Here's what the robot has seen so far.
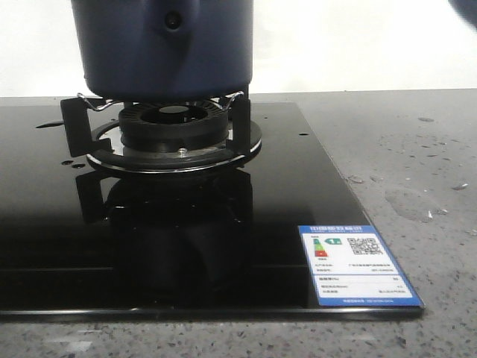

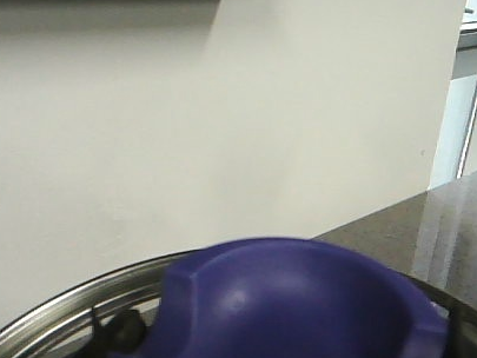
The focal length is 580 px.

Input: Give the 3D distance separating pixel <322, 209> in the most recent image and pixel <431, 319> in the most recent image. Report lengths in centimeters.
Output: About 56.0 centimeters.
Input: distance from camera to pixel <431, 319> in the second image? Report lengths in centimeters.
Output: About 10.3 centimeters.
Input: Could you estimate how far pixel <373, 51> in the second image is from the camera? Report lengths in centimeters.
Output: About 61.7 centimeters.
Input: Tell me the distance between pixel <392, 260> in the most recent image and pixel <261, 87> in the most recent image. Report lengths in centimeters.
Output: About 24.6 centimeters.
